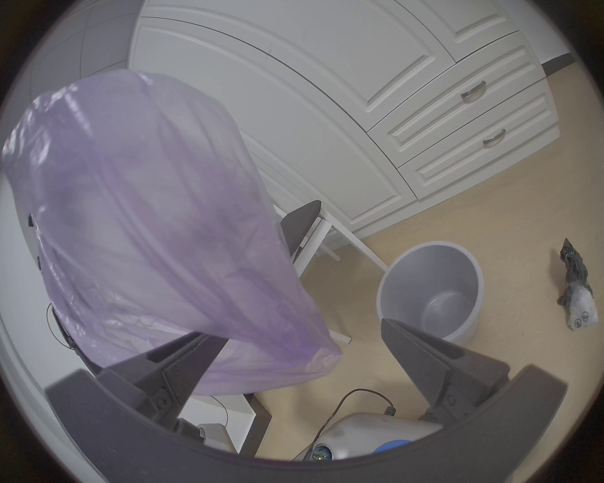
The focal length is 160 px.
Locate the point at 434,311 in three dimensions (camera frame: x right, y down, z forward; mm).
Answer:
(411, 214, 391)

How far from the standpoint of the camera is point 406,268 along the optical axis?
37.2cm

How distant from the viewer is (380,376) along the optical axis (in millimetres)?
402

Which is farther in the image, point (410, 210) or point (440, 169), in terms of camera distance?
point (410, 210)

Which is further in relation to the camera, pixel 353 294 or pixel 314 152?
pixel 353 294

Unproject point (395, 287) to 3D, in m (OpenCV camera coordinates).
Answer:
(0.243, 0.118, 0.378)

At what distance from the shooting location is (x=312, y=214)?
0.487 metres

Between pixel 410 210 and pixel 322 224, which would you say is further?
pixel 410 210

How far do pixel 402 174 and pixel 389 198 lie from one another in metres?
0.134

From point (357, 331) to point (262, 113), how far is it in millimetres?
951

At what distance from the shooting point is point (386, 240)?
2.498 feet

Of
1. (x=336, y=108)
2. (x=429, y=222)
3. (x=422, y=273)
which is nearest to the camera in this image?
(x=422, y=273)

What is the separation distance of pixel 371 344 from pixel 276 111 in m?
0.936

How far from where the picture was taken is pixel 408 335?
0.065 metres

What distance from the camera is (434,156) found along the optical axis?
44.6 centimetres

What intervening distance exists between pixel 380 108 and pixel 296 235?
501mm

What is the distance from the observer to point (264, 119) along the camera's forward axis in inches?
21.72

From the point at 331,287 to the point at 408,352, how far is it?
0.881m

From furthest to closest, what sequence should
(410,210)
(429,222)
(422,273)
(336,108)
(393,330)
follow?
1. (410,210)
2. (429,222)
3. (336,108)
4. (422,273)
5. (393,330)

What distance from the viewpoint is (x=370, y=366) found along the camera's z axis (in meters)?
0.454

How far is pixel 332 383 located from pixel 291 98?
108.0 centimetres

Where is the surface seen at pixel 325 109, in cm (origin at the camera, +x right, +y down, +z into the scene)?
(8.3, -45.9, 46.8)

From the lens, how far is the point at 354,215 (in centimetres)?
80.8
